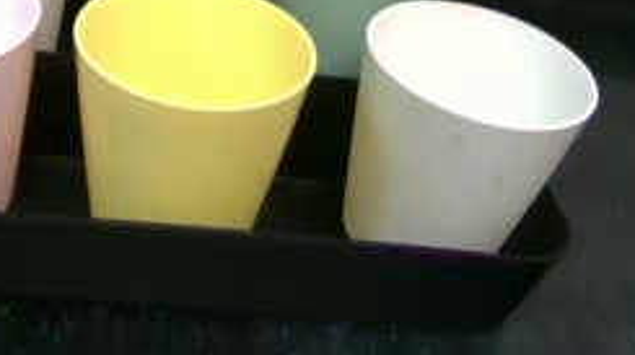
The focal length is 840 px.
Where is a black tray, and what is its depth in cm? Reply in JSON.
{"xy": [283, 268], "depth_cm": 27.6}
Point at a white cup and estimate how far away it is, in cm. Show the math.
Location: (480, 91)
Edge pixels: (456, 248), (490, 12)
Span in the image = √((490 - 456)² + (248 - 12)²) = 238 px
Actual span ≈ 8.5 cm
Depth = focal length × actual span / span in the image = 840 × 8.5 / 238 = 30.0 cm
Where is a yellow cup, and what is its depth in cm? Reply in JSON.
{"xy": [198, 55], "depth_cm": 30.6}
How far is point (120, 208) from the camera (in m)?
0.277
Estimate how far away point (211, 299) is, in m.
0.285
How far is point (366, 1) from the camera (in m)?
0.339
